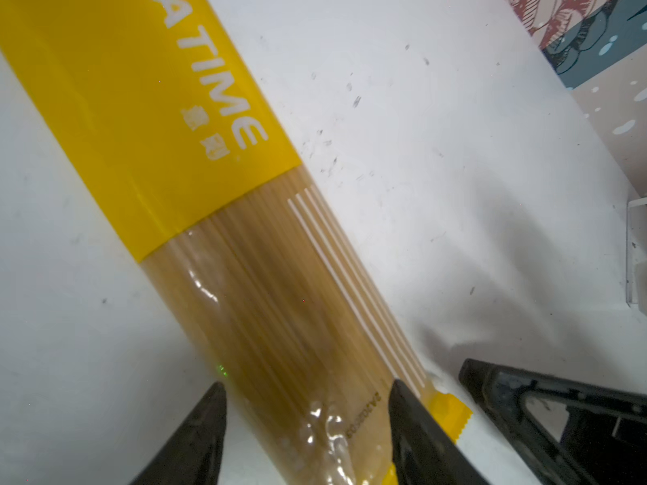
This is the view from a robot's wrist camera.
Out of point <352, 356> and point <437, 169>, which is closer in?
point <352, 356>
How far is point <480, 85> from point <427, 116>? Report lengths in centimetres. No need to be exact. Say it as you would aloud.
twelve centimetres
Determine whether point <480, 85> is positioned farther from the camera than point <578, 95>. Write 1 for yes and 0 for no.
0
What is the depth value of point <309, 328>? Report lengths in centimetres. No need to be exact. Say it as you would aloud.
twelve centimetres
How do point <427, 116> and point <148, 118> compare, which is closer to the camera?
point <148, 118>
